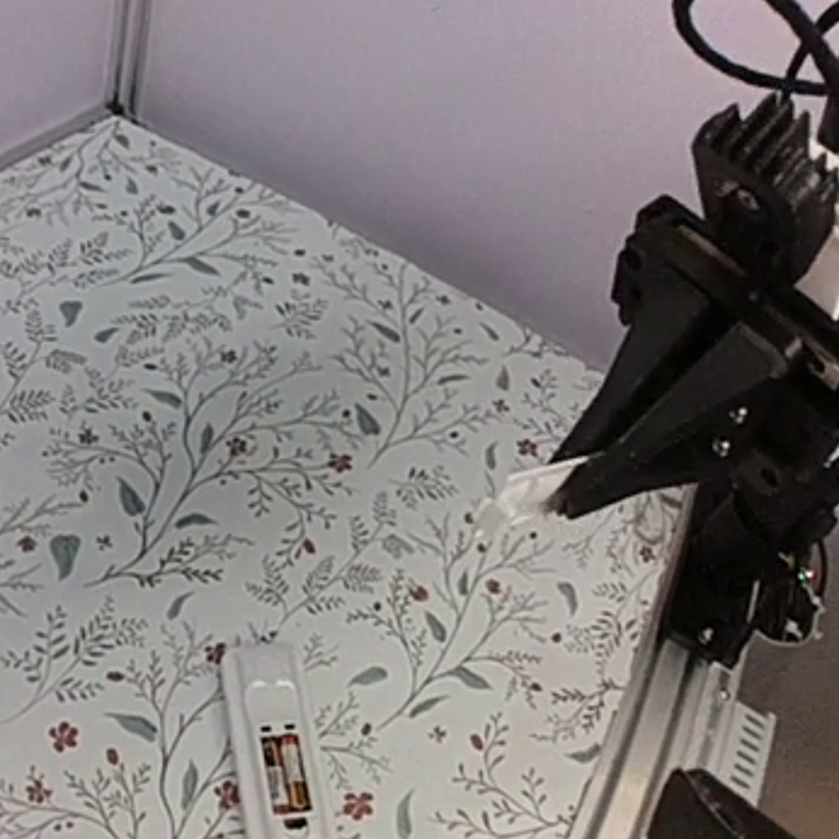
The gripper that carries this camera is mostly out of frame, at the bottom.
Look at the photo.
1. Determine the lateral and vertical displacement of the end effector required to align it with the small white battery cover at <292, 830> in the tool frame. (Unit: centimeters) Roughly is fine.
1 cm to the left, 28 cm down
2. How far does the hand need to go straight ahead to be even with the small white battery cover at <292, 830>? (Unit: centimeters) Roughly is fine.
about 20 cm
